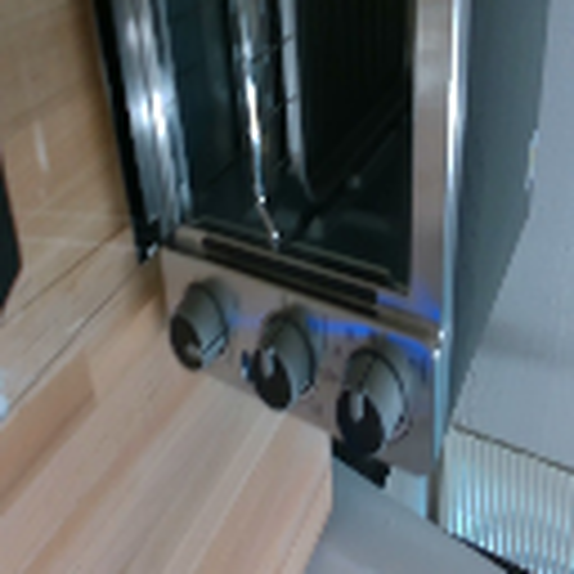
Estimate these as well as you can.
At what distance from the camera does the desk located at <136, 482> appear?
That's 0.416 m.
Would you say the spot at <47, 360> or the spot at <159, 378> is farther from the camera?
The spot at <159, 378> lies farther out.
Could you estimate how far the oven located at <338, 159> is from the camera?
Approximately 0.398 m.
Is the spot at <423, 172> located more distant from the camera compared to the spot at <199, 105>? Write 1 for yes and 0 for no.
0
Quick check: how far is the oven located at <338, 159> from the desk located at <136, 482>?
Somewhere around 0.233 m.
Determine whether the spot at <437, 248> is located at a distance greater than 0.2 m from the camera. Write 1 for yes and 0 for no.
1
